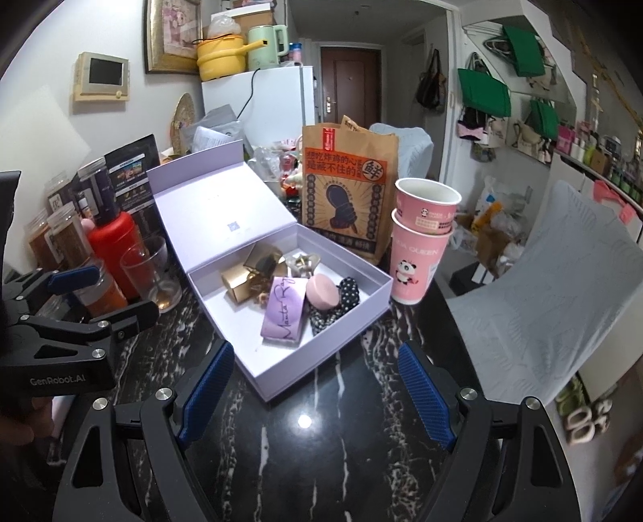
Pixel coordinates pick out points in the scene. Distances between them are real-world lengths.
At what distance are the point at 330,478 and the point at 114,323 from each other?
0.232 meters

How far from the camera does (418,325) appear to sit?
1.090 ft

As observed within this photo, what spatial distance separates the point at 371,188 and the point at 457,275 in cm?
121.8

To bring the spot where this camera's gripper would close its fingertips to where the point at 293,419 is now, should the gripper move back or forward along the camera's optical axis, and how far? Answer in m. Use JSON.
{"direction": "forward", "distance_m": 0.110}

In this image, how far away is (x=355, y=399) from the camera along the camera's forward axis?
0.839 ft

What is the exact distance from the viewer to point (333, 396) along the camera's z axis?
260mm

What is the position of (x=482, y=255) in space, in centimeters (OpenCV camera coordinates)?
(122.4, -13.5, 153.2)

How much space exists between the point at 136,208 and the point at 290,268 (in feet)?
1.184

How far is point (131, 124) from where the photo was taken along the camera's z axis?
1.683 feet

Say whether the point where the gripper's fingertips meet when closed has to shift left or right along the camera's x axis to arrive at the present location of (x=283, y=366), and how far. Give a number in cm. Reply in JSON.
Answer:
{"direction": "left", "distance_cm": 3.6}

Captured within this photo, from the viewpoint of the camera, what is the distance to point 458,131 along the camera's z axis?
4.650 ft

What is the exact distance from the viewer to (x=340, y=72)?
2.765 m

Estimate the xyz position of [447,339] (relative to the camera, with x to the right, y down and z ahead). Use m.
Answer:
(0.186, 0.093, 0.309)

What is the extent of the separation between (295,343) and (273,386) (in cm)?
7.8

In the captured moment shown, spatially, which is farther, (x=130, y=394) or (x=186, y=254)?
(x=186, y=254)

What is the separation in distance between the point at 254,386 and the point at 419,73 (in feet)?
9.586

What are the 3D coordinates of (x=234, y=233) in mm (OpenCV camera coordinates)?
(-141, -71, 407)

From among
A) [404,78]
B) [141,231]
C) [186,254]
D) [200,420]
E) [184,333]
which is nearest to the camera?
[200,420]

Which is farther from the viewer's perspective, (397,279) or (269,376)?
(397,279)

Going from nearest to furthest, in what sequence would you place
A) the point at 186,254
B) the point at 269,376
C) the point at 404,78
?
the point at 269,376
the point at 186,254
the point at 404,78

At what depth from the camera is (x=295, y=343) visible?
315 mm

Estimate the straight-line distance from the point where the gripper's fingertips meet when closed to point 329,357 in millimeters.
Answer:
187

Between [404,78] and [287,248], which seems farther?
[404,78]

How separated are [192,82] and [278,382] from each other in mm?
1323

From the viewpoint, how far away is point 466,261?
157.4 cm

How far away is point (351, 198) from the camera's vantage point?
387mm

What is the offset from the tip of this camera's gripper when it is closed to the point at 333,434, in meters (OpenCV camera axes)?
(0.017, 0.134, 0.095)
